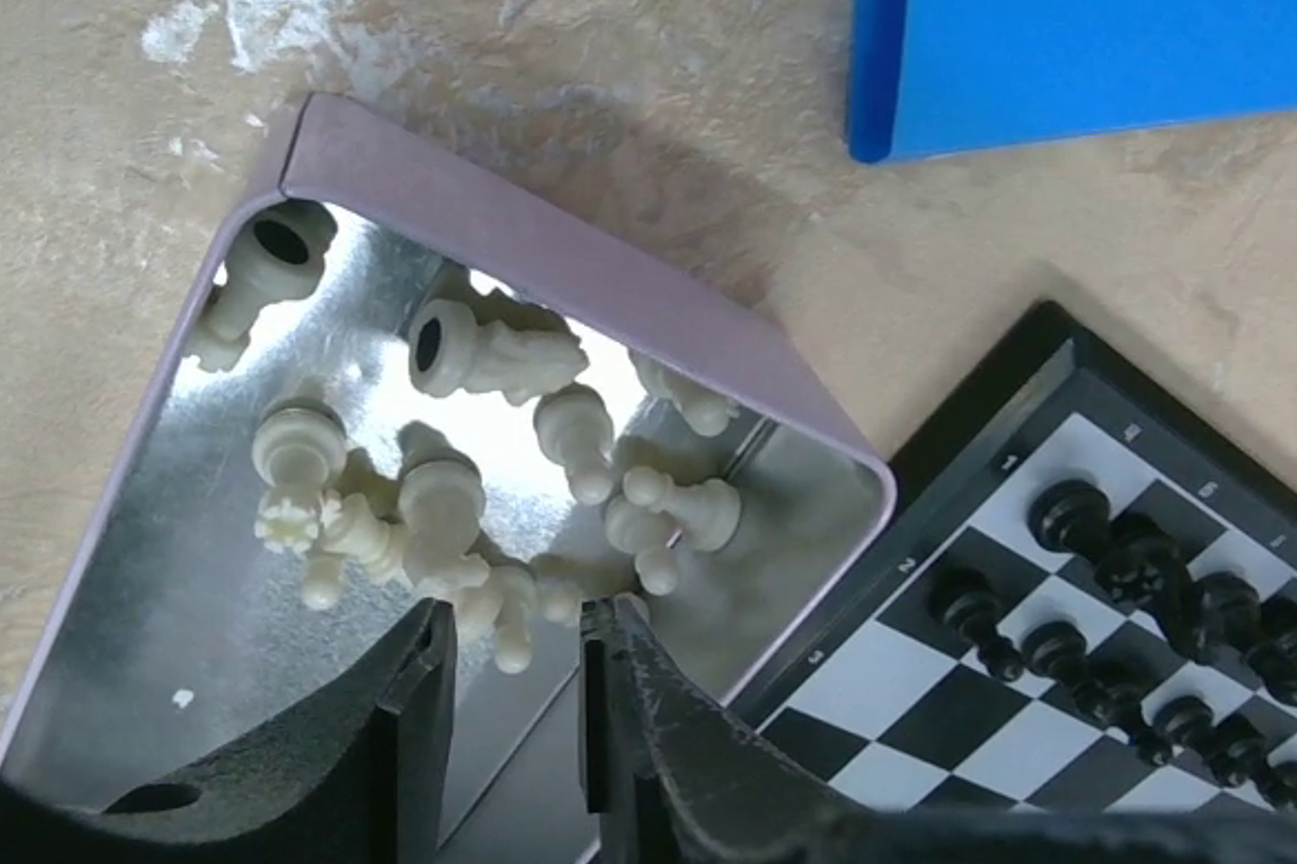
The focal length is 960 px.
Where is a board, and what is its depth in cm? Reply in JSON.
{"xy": [876, 698], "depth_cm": 23.8}
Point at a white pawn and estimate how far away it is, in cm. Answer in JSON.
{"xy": [471, 358], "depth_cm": 16.5}
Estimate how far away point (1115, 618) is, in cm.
23.6
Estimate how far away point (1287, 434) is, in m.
0.234
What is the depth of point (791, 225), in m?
0.183
